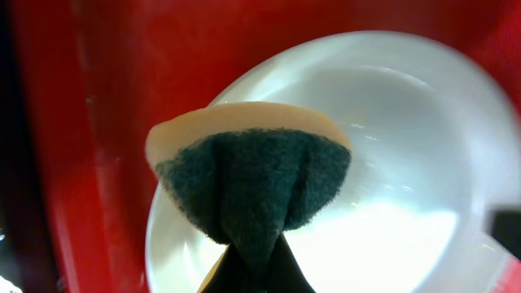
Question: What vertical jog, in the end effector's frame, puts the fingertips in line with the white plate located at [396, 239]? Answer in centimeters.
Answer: Down: 4.5 cm.

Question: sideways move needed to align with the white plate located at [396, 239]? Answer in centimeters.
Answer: Right: 8.0 cm.

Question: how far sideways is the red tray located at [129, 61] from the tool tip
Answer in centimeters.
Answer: Left: 5.6 cm.

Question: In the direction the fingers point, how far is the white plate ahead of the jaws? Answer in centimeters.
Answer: 4.4 cm.

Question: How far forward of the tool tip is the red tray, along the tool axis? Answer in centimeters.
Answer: 4.7 cm.

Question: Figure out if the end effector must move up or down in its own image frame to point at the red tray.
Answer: Up.

